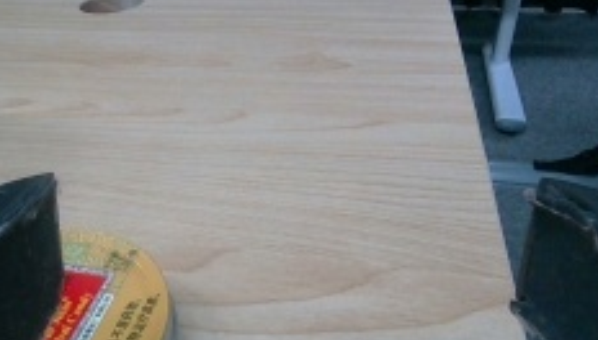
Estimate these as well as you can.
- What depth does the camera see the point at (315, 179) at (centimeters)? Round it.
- 23 cm or so.
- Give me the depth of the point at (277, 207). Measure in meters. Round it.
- 0.21 m, roughly.
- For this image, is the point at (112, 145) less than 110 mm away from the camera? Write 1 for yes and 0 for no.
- 0
